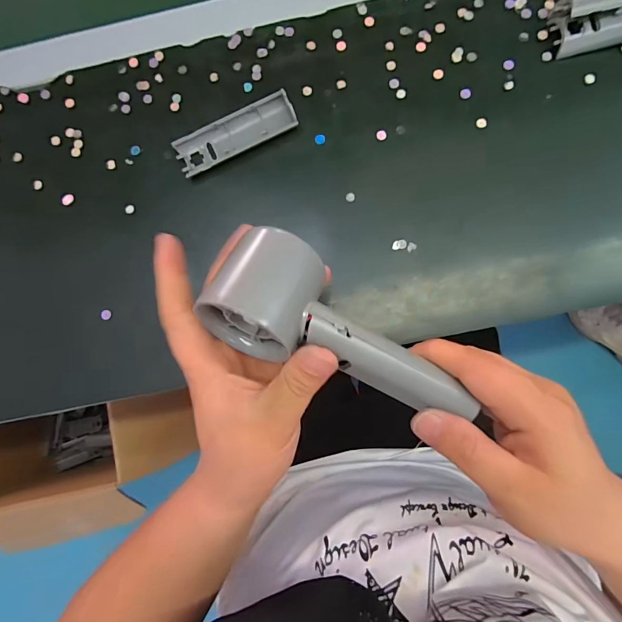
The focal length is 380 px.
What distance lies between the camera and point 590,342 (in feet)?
3.421

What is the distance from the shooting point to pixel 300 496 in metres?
0.412

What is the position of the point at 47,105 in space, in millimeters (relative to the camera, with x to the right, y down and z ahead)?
(-242, -189, 350)

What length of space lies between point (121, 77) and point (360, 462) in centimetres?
45.3

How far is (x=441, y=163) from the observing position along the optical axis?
31.6 cm

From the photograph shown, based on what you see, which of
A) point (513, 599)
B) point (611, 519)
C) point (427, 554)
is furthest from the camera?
point (427, 554)

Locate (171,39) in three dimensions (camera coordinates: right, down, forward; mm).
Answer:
(-127, -247, 346)

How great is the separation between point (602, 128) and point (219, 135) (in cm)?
32.0

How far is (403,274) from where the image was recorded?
1.010 ft

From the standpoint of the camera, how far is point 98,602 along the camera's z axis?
26.9cm

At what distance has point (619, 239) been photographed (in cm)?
30.3

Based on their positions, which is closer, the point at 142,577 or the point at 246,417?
the point at 246,417

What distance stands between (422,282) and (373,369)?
0.424 ft

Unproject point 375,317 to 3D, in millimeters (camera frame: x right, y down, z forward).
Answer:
(51, 5, 303)

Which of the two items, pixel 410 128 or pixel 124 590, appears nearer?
pixel 124 590

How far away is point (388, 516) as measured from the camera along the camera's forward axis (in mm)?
324

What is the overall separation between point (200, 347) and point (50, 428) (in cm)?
98.0

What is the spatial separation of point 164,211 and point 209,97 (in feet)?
0.365

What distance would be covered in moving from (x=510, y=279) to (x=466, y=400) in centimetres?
14.4

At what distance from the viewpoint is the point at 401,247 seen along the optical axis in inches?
12.21

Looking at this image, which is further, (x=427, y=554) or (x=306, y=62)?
(x=306, y=62)

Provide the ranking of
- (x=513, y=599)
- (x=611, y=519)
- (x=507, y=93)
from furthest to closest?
1. (x=507, y=93)
2. (x=513, y=599)
3. (x=611, y=519)

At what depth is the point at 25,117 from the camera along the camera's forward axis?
1.150 ft
